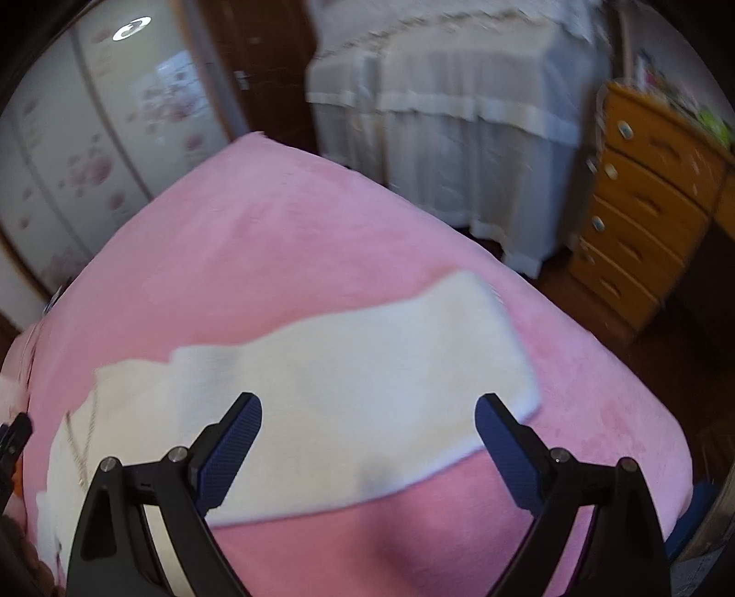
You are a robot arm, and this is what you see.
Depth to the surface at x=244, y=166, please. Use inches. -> 27.4 in
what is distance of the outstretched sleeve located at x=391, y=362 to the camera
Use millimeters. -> 241 mm
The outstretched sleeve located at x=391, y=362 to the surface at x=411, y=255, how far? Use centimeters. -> 13.5 cm
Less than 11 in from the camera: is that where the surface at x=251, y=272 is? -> No
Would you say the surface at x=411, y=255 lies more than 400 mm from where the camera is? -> No
